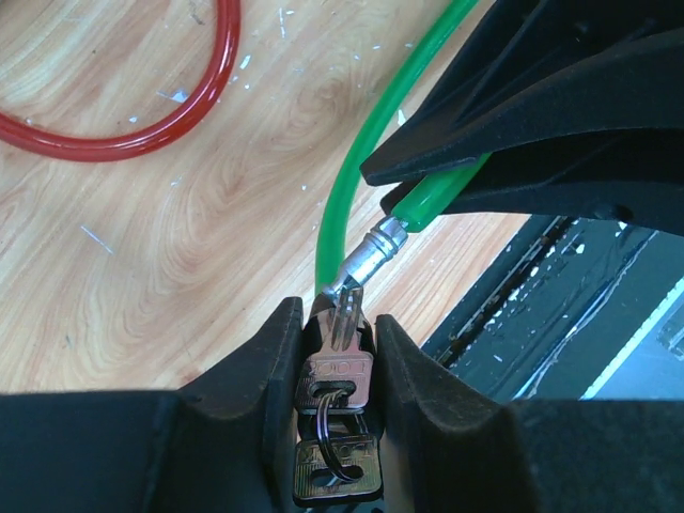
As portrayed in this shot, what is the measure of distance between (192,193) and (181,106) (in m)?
0.05

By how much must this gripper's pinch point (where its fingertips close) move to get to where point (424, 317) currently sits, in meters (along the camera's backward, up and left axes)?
(-0.180, -0.024, -0.058)

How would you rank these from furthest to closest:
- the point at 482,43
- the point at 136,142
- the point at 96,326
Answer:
the point at 96,326, the point at 136,142, the point at 482,43

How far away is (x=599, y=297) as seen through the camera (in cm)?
36.0

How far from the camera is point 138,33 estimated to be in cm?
24.7

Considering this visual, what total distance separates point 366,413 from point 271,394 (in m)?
0.04

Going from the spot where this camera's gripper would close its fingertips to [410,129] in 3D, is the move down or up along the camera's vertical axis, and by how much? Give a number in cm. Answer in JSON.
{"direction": "up", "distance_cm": 6.4}

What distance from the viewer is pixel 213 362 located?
29.7 centimetres

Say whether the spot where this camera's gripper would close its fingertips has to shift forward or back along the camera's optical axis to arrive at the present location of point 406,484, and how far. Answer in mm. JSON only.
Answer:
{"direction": "back", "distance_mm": 78}

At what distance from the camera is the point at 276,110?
0.897 feet

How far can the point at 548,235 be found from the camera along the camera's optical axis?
13.57 inches

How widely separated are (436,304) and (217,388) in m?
0.26

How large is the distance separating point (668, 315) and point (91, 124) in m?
0.45

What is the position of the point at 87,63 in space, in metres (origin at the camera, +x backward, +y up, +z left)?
(-0.245, 0.102, 0.135)

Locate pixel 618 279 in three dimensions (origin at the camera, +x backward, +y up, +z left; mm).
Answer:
(-360, -18, -219)

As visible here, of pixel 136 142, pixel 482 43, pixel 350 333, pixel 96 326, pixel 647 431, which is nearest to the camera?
pixel 647 431

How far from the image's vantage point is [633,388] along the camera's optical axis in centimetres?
39.1

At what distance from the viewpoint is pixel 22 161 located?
0.25 meters

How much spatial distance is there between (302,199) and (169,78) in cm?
10.0

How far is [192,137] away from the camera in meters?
0.27

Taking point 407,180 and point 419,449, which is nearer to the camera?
point 419,449

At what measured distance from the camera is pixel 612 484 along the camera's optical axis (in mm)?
31

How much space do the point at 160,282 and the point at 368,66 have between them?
181 mm

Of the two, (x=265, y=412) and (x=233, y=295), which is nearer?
(x=265, y=412)

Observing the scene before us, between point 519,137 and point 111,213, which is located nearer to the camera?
point 519,137

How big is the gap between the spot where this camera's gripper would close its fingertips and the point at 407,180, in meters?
0.05

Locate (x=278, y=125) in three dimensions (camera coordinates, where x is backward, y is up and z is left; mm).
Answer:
(-276, 78, 38)
